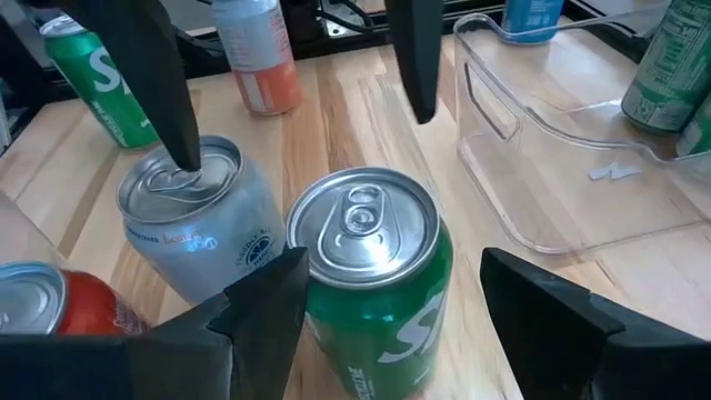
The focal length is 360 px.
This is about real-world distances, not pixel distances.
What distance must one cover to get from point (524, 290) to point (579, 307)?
0.046 ft

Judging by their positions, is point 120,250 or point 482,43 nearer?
point 120,250

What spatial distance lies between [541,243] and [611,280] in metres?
0.047

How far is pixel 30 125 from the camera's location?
44.9 cm

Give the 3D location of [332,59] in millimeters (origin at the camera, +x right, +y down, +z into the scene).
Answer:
(-37, -194, 484)

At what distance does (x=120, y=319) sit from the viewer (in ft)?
0.442

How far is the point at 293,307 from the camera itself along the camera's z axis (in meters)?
0.090

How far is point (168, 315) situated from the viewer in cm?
25.0

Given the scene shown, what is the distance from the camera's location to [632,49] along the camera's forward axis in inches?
15.96

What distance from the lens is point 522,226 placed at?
10.60 inches

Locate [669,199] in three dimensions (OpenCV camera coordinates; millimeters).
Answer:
(235, -4, 272)

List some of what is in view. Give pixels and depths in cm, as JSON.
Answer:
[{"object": "green can", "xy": [372, 277], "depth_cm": 11.0}]

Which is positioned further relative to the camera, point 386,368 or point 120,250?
point 120,250

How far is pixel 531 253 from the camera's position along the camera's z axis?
0.253 meters

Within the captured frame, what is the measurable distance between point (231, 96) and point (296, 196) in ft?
0.685

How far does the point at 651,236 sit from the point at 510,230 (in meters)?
0.095

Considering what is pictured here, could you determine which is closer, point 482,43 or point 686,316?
point 686,316

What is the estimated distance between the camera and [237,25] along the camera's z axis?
32.8 centimetres
